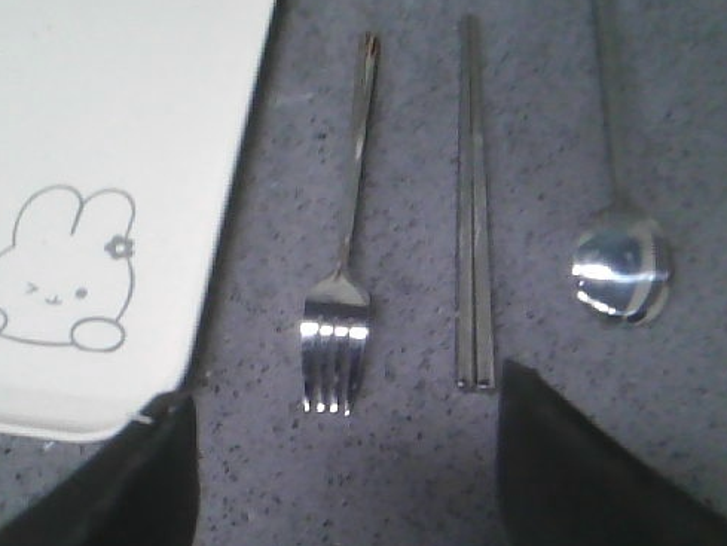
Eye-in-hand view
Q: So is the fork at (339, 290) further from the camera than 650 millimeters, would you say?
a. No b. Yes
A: a. No
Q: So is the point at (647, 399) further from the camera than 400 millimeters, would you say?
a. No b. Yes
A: a. No
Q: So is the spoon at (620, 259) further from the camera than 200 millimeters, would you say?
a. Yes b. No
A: a. Yes
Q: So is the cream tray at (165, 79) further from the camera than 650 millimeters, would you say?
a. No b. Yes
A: a. No
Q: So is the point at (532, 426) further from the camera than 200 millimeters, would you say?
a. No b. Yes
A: a. No
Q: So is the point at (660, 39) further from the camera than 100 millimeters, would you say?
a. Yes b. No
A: a. Yes
